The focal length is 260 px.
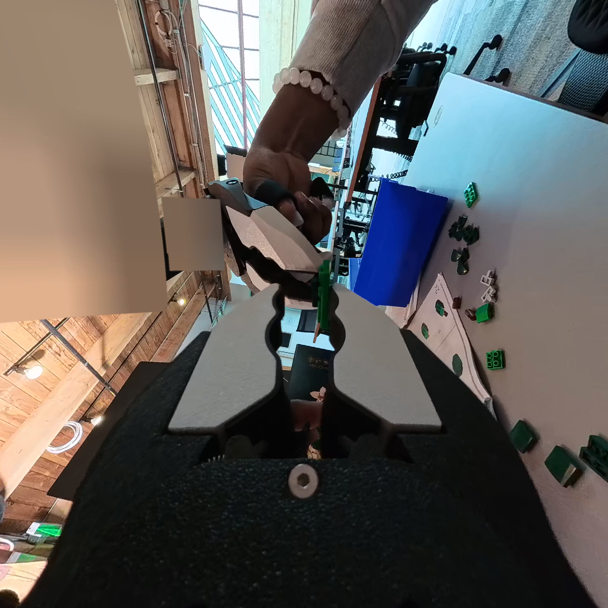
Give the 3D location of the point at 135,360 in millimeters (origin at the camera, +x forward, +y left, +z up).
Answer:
(4092, 2700, -907)

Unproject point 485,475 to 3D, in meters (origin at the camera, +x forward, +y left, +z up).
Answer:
(0.053, -0.038, -0.036)

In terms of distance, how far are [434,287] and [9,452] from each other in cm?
380.6

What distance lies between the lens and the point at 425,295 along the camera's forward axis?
41.3 cm

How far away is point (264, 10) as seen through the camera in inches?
176.39

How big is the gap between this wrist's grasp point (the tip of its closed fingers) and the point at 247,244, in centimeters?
6.3

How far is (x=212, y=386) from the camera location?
2.91 inches

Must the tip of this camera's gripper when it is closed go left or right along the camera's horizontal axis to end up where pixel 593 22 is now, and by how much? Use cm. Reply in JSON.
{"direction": "right", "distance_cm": 28.1}

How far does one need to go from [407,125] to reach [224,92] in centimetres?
480.0

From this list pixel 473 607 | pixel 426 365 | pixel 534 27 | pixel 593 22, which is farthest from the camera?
pixel 534 27

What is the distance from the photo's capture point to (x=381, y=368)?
78 millimetres

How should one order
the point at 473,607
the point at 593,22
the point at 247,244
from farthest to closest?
1. the point at 593,22
2. the point at 247,244
3. the point at 473,607

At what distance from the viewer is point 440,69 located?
1.679 m

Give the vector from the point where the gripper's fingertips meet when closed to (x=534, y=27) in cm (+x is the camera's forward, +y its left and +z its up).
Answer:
(119.3, -120.6, 144.0)

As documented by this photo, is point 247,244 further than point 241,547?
Yes

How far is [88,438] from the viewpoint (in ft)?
1.743

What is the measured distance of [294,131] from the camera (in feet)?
0.776

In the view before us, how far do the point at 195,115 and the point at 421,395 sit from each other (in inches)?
191.90

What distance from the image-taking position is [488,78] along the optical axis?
5.389 ft

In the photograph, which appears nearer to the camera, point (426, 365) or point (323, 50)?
point (426, 365)

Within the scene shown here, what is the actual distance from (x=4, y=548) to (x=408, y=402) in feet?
11.963

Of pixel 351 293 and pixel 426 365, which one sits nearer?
pixel 426 365

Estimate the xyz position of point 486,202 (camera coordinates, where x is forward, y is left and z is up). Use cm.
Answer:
(29.6, -21.2, 11.7)

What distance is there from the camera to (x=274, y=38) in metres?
4.735

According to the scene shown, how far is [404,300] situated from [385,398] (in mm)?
421

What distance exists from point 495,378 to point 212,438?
0.260m

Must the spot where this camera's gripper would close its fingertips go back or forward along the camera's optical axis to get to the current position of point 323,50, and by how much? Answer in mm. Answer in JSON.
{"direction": "forward", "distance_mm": 74}
